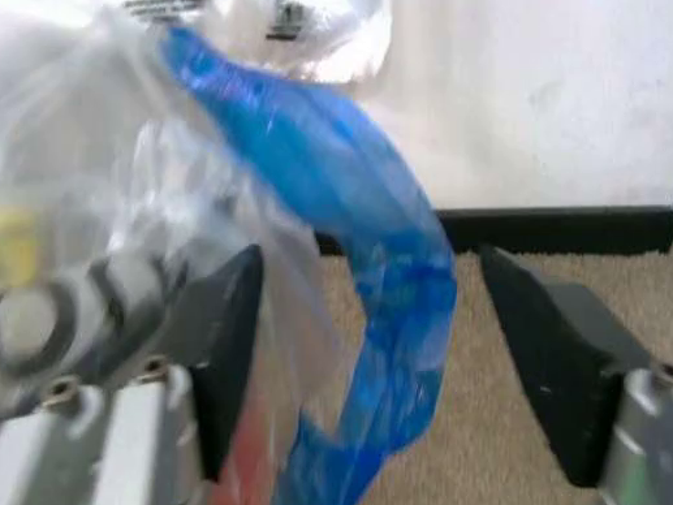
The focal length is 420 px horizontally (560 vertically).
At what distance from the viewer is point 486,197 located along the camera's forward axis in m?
0.502

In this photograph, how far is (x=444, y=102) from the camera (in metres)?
0.451

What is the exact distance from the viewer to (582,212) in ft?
1.651

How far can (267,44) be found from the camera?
1.244ft

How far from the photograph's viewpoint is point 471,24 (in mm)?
414

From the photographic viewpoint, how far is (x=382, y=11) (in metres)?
0.344

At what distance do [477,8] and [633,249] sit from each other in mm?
306

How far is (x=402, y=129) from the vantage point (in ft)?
1.531

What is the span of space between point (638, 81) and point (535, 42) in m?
0.114

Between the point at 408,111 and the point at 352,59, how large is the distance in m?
0.114

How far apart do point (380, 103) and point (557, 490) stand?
0.319m

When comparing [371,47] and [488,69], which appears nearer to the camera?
[371,47]

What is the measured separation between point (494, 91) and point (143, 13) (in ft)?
1.147

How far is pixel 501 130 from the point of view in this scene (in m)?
0.464

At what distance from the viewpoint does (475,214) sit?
1.675 ft

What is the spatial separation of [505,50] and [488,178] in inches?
4.31

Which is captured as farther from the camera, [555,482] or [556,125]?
[556,125]

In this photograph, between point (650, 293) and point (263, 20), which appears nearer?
point (263, 20)

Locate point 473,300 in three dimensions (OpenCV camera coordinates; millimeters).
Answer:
(158, 41, 494)

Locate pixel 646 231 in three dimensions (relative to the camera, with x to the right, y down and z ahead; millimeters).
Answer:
(369, -19, 508)

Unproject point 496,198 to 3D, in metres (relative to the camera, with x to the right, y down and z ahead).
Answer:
(0.187, -0.047, 0.502)
